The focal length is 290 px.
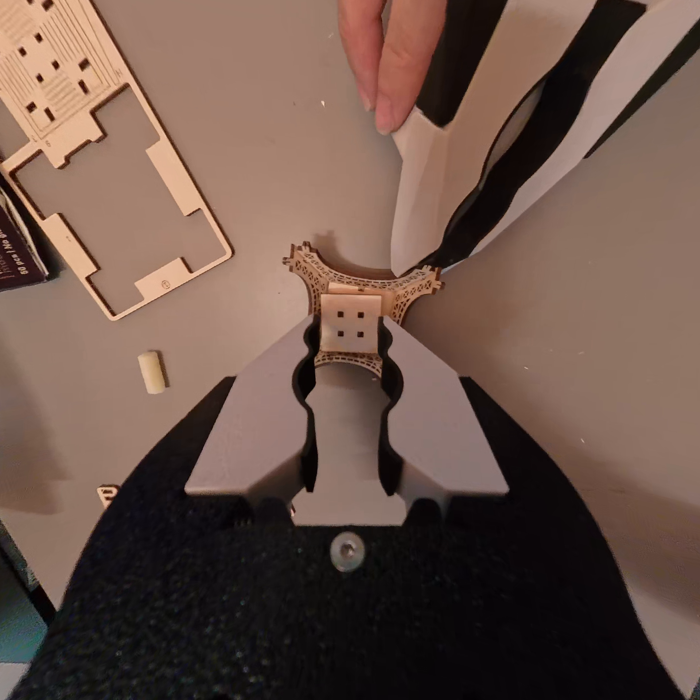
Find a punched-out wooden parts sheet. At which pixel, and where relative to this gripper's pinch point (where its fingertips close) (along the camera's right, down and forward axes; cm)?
[113,189], offset (-12.4, -7.0, 0.2)

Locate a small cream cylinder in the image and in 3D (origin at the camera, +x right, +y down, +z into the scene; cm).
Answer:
[152, 373], at (-12.2, 1.4, 18.2)

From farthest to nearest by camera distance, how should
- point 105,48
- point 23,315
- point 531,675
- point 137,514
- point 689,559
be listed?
point 689,559 → point 23,315 → point 105,48 → point 137,514 → point 531,675

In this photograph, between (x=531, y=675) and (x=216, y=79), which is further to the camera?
(x=216, y=79)

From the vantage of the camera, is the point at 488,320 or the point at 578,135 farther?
the point at 488,320

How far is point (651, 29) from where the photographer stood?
0.076 m

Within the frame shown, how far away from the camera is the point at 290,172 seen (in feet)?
0.481

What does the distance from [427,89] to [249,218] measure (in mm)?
107

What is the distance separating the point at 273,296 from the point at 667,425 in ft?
0.812

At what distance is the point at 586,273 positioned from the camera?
0.500 ft

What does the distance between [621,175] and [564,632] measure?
0.597 feet

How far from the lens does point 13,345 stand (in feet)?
0.624

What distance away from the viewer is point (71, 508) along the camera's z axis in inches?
9.30

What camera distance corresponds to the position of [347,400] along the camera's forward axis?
0.187m

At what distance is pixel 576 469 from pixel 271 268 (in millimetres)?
229

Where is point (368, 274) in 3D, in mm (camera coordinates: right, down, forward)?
(10, -41, 160)

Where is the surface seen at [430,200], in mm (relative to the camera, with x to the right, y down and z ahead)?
(27, -50, 98)

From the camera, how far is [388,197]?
14.7cm

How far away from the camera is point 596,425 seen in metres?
0.180
